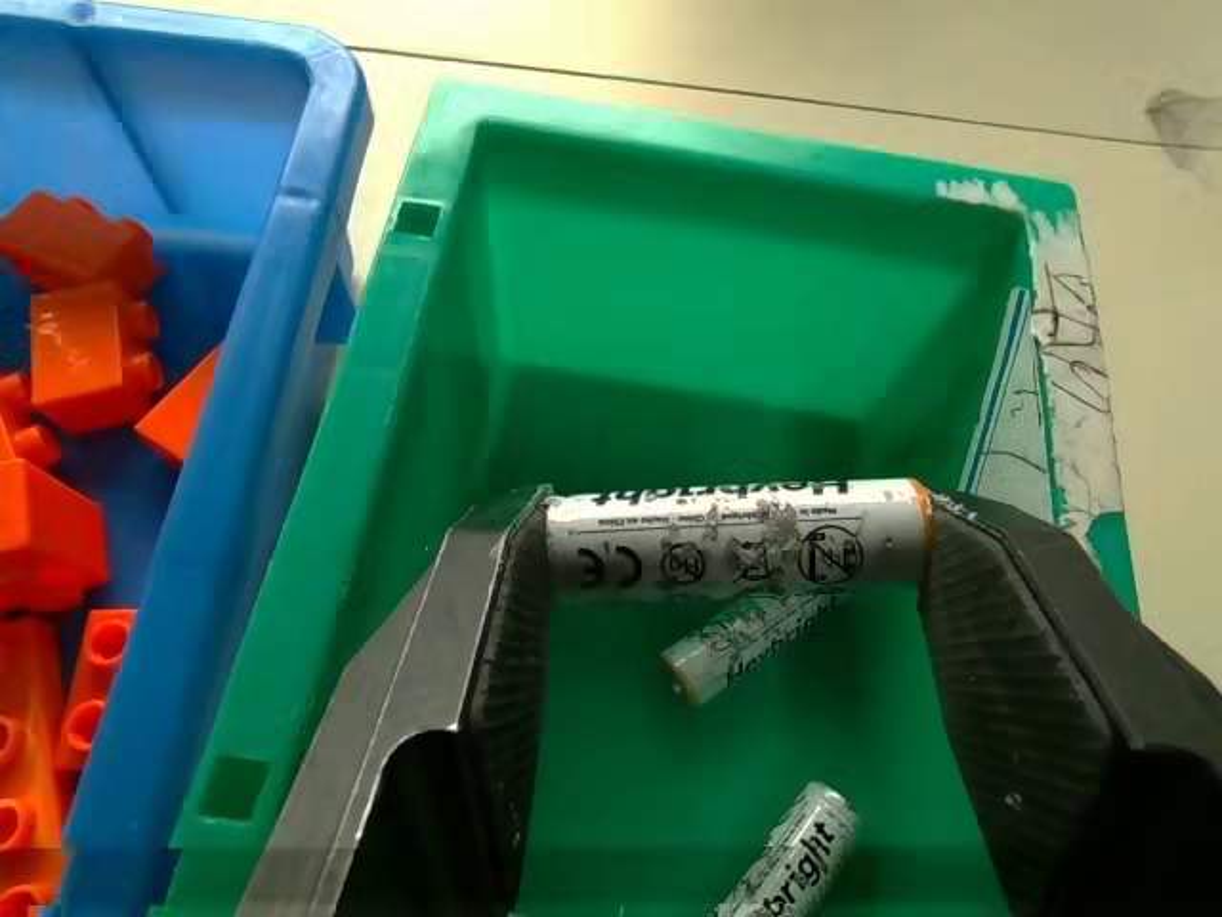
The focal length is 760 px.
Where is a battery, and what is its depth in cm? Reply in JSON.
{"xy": [728, 539], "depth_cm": 9.2}
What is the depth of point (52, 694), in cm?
16.3
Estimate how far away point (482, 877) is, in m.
0.064
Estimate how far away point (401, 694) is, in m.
0.061
